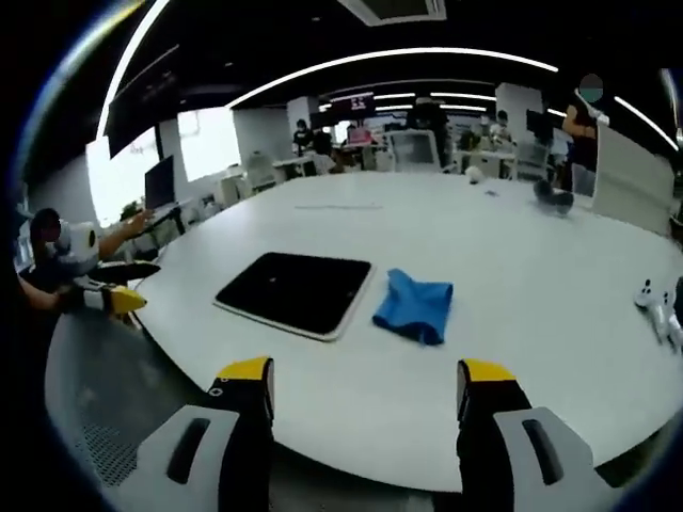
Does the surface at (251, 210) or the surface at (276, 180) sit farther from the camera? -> Farther: the surface at (276, 180)
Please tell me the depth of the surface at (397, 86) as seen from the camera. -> It's 4.57 meters away.
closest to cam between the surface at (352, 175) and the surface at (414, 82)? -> Pretty sure it's the surface at (352, 175).
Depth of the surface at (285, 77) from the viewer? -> I'd say 3.61 meters.
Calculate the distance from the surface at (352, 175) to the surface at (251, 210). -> Around 0.62 meters.
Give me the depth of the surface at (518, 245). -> Maybe 0.37 meters.
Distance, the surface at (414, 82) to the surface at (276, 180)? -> Around 4.43 meters.
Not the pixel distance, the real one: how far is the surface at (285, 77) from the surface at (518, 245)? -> About 5.51 meters apart.
